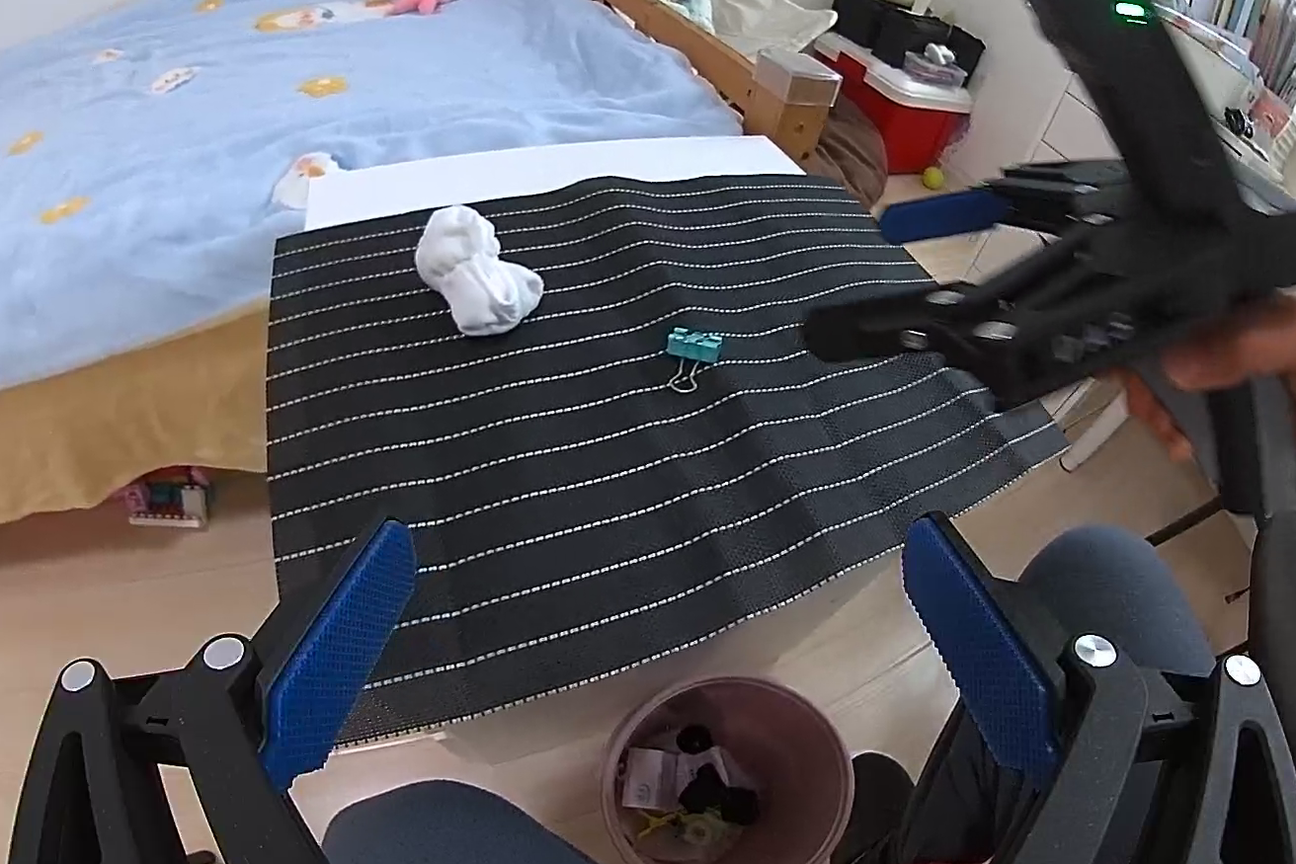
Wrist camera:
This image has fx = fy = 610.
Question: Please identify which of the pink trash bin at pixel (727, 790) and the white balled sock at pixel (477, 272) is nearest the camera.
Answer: the white balled sock

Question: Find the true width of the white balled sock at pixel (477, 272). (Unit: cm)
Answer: 3.9 cm

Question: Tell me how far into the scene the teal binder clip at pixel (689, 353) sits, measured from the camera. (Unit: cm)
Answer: 30.3 cm

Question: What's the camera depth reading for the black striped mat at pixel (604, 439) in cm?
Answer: 27.1 cm

